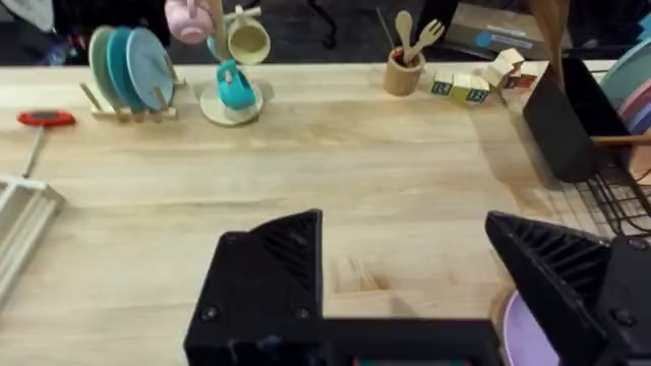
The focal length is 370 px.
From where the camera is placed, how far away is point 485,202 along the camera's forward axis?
0.551 metres

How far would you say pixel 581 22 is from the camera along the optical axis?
2.182 metres

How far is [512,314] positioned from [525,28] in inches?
79.93

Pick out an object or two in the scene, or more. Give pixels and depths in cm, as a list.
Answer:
- utensil cup [404,70]: 59.6 cm
- plate [524,330]: 46.4 cm
- mug tree [230,61]: 51.6 cm

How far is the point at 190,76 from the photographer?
0.647 meters

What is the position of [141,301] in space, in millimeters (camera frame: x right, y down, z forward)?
(-223, 142, 457)

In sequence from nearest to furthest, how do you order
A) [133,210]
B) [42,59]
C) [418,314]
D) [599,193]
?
[418,314] → [133,210] → [599,193] → [42,59]

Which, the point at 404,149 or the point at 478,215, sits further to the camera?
the point at 404,149

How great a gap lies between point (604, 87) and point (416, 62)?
0.920 feet

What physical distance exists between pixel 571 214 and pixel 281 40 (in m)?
1.820

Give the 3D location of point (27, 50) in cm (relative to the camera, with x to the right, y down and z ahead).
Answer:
(-94.5, -43.7, 118.6)

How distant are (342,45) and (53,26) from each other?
135.6 cm

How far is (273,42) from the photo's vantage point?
6.661ft

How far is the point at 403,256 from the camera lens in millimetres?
503

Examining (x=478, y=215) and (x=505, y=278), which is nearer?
(x=505, y=278)

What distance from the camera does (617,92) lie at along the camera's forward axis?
21.82 inches

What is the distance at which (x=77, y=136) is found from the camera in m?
0.573

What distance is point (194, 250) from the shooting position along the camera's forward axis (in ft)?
1.612
